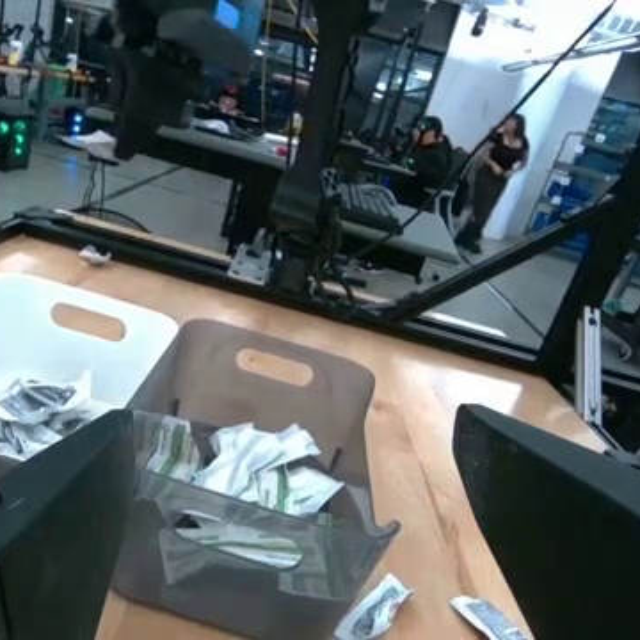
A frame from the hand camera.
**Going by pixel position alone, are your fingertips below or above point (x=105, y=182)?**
below

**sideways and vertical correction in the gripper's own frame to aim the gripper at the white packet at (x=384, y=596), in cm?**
right: 7.1 cm, down: 19.4 cm

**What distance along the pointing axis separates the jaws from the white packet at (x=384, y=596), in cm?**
15.1 cm

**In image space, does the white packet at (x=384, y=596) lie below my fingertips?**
yes

